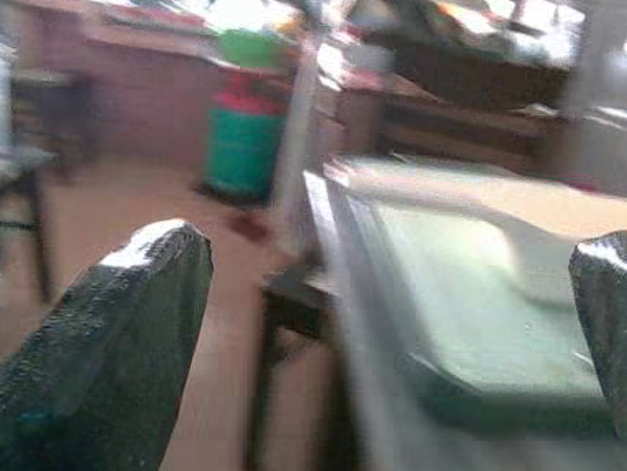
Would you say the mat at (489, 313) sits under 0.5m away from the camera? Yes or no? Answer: yes
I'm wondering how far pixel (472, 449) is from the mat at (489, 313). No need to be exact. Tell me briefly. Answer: About 0.09m apart.
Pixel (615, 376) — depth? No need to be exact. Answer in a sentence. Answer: It's roughly 0.08m from the lens.
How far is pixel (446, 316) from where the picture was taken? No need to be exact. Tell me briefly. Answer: Estimated at 0.30m.
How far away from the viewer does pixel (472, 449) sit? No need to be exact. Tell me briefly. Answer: Somewhere near 0.24m.
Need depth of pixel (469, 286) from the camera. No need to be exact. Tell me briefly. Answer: 0.33m or so.
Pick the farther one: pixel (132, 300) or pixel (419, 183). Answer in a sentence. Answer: Pixel (419, 183), it's more distant.
